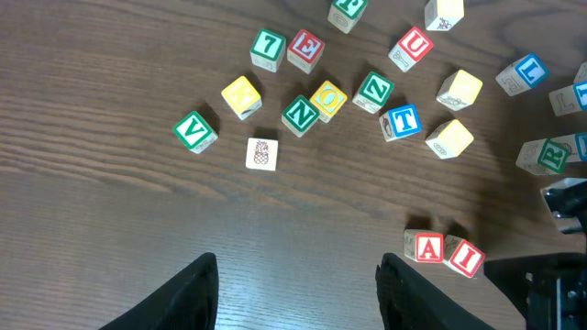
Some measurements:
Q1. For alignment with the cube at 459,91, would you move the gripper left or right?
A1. Right

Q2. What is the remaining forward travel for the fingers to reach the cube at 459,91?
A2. 25.3 centimetres

